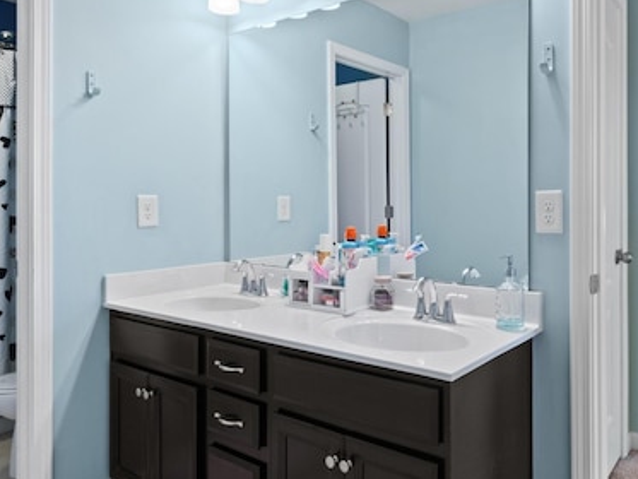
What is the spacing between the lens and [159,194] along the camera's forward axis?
252 centimetres

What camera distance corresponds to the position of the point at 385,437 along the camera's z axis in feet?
4.71

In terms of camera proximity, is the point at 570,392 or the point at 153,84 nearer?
the point at 570,392

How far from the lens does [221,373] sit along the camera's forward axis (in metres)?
1.89

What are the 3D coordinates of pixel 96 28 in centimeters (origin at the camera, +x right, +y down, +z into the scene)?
(-83, -81, 230)

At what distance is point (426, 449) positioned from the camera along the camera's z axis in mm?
1352

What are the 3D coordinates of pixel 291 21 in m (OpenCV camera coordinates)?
(-0.11, -0.94, 2.43)

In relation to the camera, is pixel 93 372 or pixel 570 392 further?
pixel 93 372

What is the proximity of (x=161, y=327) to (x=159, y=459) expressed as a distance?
475 millimetres

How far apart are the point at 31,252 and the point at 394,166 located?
52.2 inches

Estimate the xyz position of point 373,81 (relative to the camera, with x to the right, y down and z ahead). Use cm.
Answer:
(21, -60, 211)

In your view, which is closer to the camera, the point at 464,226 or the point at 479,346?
the point at 479,346

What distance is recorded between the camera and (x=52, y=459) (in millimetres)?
2300

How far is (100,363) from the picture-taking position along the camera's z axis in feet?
7.96

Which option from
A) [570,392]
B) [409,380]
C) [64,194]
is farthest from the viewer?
[64,194]

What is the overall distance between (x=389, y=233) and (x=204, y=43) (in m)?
1.29

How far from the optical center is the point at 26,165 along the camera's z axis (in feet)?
7.20

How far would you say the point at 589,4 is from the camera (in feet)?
5.09

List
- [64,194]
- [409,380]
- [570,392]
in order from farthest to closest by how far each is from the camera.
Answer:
[64,194]
[570,392]
[409,380]

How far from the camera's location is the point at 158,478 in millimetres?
2191

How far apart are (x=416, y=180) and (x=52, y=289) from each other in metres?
1.38

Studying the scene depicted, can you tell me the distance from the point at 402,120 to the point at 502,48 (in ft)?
1.46

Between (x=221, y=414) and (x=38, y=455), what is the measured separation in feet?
2.66
